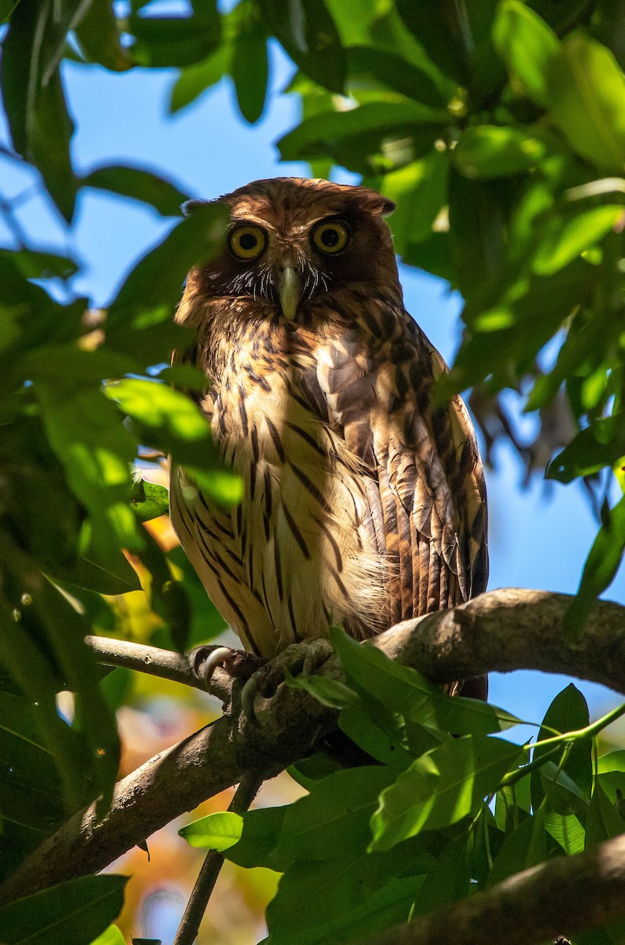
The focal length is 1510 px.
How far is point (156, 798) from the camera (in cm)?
109.9
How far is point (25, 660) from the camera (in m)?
0.84
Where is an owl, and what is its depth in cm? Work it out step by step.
Location: (325, 427)
Edge pixels: (283, 178), (359, 639)
Span in the image = √((359 - 283)² + (639 - 178)²) = 467 px
Real span ≈ 40.5 cm
Distance from the camera = focal length × real span / span in the image = 1510 × 40.5 / 467 = 131.0 cm
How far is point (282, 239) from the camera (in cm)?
143.3
